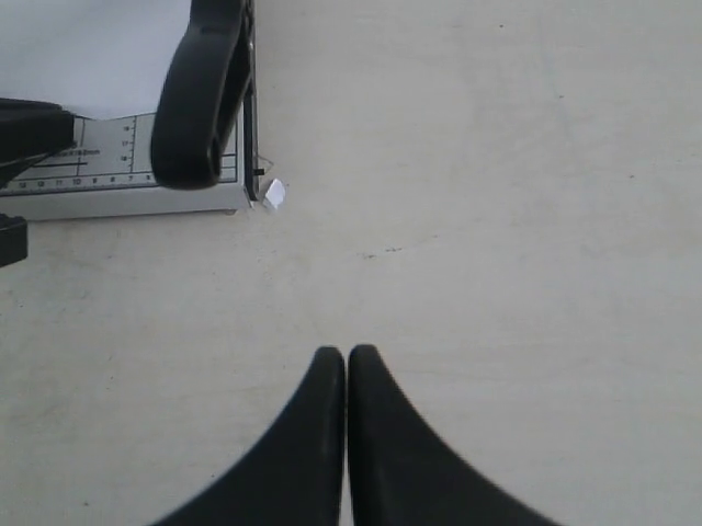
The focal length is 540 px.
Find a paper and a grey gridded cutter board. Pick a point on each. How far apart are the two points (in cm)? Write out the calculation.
Paper: pixel (93, 57), depth ≈ 34.3 cm
Grey gridded cutter board: pixel (101, 178), depth ≈ 31.3 cm
Difference across the image ≈ 8.0 cm
Depth difference = 34.3 - 31.3 = 3.0 cm
Straight-line distance = √(difference across the image² + depth difference²) = √(8.0² + 3.0²) = 8.5 cm
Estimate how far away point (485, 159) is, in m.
0.359
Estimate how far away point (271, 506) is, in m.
0.063
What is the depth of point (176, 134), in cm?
15.4
